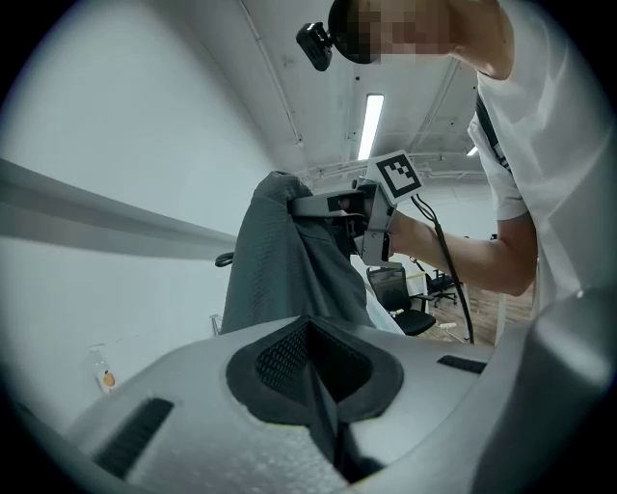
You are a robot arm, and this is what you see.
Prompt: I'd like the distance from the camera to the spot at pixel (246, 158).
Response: 4.2 feet

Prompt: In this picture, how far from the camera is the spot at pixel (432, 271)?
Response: 8.6 feet

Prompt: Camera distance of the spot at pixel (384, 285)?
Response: 5.5 feet

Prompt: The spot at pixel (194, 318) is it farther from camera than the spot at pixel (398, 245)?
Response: yes

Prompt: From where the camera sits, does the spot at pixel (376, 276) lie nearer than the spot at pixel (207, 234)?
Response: no

